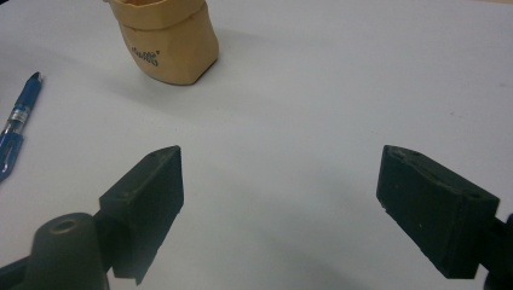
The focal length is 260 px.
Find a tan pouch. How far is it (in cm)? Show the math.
Pixel: (169, 39)
Edges: (125, 42), (217, 42)
Span in the image = 217 − 125 = 92 px
Actual span ≈ 7.9 cm
Depth = focal length × actual span ÷ span in the image = 260 × 7.9 ÷ 92 = 22.3 cm
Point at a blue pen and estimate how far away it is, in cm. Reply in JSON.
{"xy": [15, 123], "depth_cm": 23.3}
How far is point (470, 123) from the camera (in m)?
0.183
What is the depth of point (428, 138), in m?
0.180
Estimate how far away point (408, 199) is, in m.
0.081
